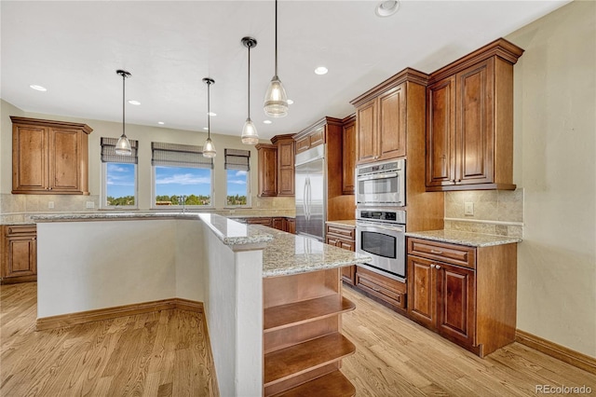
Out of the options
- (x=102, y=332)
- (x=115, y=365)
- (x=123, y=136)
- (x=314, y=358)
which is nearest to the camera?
(x=314, y=358)

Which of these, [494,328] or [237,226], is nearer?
[237,226]

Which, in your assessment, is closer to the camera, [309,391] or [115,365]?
[309,391]

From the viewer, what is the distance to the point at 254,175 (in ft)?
19.1

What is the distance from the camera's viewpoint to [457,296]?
7.20ft

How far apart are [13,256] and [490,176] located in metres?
6.10

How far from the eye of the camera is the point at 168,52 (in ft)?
8.22

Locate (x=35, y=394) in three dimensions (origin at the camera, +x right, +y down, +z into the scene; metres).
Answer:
(-1.68, 1.26, 1.65)

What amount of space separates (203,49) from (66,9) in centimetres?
99

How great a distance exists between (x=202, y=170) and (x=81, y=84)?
8.08 ft

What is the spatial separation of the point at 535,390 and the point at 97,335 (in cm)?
348

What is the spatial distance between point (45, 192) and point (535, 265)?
20.8ft

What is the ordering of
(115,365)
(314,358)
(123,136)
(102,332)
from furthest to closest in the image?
(123,136) > (102,332) > (115,365) > (314,358)

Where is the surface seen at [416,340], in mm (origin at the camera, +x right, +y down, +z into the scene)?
(1061, 1269, 2297)

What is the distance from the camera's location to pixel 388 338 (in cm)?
232

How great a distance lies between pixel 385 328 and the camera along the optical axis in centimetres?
251

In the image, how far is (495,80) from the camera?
2.23 metres

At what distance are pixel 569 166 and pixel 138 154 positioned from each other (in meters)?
5.91

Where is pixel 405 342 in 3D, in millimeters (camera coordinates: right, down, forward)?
(949, 1270, 2270)

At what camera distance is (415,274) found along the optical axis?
259 cm

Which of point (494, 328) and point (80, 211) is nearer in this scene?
point (494, 328)

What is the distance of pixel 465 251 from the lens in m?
2.13

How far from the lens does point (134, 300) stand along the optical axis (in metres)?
2.79
